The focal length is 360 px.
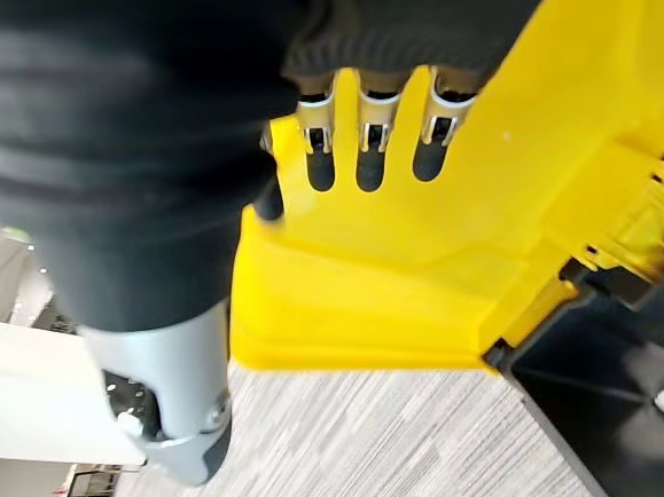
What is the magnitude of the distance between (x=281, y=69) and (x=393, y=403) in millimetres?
934

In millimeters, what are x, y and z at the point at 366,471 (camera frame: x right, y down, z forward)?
(85, 554, 894)

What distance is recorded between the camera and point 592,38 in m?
0.208

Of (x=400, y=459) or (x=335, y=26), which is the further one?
(x=400, y=459)

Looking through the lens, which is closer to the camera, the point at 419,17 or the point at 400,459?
the point at 419,17

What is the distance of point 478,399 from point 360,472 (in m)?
0.377

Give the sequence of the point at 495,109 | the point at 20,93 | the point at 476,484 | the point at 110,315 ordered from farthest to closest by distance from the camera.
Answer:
the point at 476,484, the point at 495,109, the point at 110,315, the point at 20,93

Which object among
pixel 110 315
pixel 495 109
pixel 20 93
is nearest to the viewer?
pixel 20 93

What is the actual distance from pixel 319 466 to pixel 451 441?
427mm

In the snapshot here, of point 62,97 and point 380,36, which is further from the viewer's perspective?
point 380,36

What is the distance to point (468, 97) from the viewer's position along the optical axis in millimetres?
127

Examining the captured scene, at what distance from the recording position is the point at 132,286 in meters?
0.059

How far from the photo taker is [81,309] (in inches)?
2.36

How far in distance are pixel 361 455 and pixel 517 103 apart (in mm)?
926

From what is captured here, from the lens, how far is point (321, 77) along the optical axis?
11.2cm

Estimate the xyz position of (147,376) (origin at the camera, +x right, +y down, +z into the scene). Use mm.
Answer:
(-39, 27, 72)

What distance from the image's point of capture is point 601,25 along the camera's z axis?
0.206 metres

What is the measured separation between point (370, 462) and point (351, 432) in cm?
8.8

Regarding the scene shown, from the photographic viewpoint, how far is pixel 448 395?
794 millimetres

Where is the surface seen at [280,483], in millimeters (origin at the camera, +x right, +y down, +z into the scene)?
(-162, 740, 1107)

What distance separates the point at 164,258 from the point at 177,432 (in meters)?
0.053

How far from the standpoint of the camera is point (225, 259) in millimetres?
68

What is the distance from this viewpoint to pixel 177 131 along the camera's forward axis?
1.83 inches
